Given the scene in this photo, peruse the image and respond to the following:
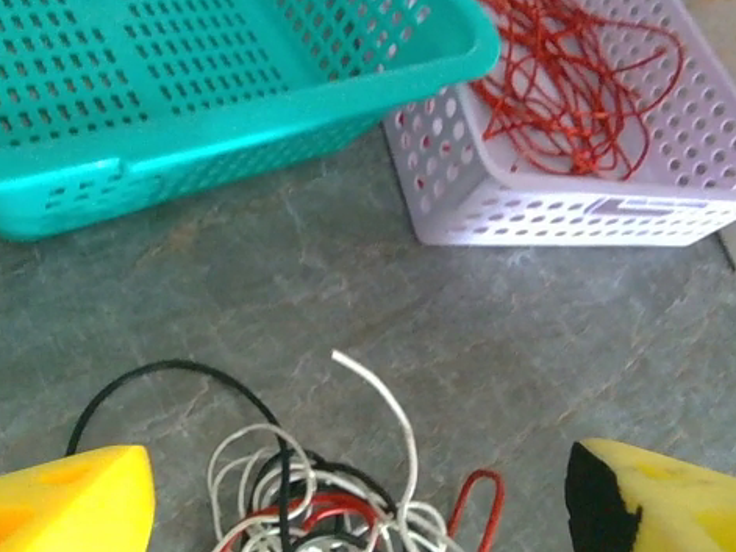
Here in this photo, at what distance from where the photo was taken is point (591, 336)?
0.378 metres

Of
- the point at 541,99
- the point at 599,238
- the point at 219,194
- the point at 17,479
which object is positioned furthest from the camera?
the point at 541,99

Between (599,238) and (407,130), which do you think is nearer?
(407,130)

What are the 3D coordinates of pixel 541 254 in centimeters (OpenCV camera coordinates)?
(11.0, -1.4, 39.3)

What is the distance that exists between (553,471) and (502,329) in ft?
0.257

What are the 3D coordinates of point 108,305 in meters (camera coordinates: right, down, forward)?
(-0.113, 0.013, 0.264)

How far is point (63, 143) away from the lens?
174 mm

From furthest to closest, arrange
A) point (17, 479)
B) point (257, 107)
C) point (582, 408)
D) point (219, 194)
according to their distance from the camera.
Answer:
1. point (582, 408)
2. point (219, 194)
3. point (257, 107)
4. point (17, 479)

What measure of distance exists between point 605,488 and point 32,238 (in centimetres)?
24.8

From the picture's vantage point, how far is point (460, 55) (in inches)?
10.77

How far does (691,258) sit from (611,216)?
137mm

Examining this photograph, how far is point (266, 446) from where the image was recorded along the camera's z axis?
0.265m

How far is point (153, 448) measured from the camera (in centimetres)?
24.6

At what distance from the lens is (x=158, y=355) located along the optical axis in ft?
0.864

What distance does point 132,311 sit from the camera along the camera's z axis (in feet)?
0.875

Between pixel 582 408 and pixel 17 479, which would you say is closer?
pixel 17 479

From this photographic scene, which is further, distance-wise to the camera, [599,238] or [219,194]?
[599,238]

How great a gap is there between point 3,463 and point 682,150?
0.464 meters

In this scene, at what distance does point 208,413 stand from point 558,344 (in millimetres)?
207

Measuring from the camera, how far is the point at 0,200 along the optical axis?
203 millimetres

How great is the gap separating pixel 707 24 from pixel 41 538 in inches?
31.93

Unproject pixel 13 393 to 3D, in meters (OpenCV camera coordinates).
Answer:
(-0.137, 0.045, 0.233)

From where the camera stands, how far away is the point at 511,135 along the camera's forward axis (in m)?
0.422
